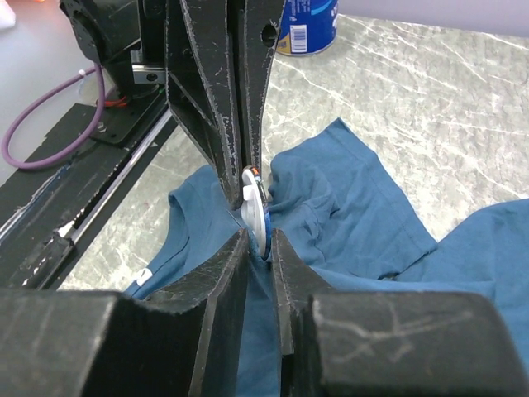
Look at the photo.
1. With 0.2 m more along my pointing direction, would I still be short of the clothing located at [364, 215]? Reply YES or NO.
NO
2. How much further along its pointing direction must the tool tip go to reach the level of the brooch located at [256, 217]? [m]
0.006 m
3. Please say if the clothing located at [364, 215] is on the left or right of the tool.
Right
